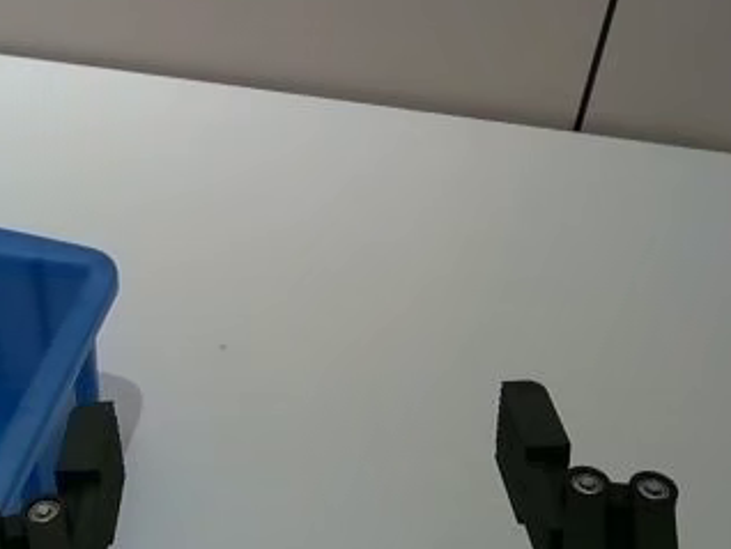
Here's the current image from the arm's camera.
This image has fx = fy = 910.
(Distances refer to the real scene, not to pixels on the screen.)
Question: how far apart the spot at 42,315 and the spot at 244,200
Tell me briefly.
Answer: It comes to 6.1in.

Question: how far apart the spot at 19,380 and the spot at 414,72
Tell me briefly.
Answer: It comes to 11.6in.

Question: how far apart the spot at 51,398 and the spot at 598,251
Tell me briefly.
Answer: It comes to 11.3in.

Question: What's the distance to the spot at 42,315 from the camera position? Tell me briefly.
Answer: Estimated at 12.5in.

Question: How far away from the viewer does the spot at 244,200 sit? Tell me briefly.
Answer: The depth is 17.8in.

